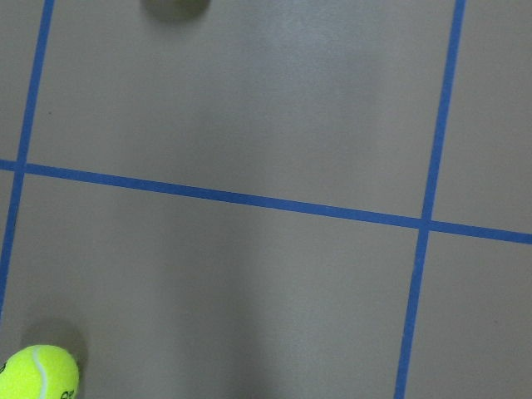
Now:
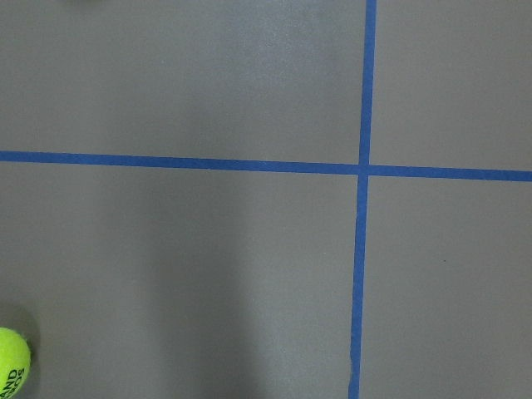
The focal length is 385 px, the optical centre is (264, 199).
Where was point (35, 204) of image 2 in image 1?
[61, 221]
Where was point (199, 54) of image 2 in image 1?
[228, 81]
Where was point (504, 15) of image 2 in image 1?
[527, 56]
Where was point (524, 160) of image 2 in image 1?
out of view
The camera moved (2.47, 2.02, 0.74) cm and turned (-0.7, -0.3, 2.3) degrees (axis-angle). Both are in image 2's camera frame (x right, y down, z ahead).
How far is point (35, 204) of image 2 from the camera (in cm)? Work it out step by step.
Match in image 1: (61, 221)
Lens distortion: small
Corrected for the turn = (61, 221) rotated by (0.7, 0.3, -2.3) degrees = (65, 224)
Parallax in x = 65 - 35 = 30 px
Pixels from centre = 65 - 264 = -199 px
Depth = (focal length * move right - pixels from centre * move ahead) / parallax = (385 * 2.47 - (-199) * 0.74) / 30 = (950.95 - (-147.26)) / 30 = 1098.21 / 30 = 36.6 cm
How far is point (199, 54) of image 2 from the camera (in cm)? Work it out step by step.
Match in image 1: (228, 81)
Lens distortion: small
Corrected for the turn = (228, 81) rotated by (0.7, 0.3, -2.3) degrees = (225, 77)
Parallax in x = 225 - 199 = 26 px
Pixels from centre = 225 - 264 = -39 px
Depth = (focal length * move right - pixels from centre * move ahead) / parallax = (385 * 2.47 - (-39) * 0.74) / 26 = (950.95 - (-28.86)) / 26 = 979.81 / 26 = 37.7 cm
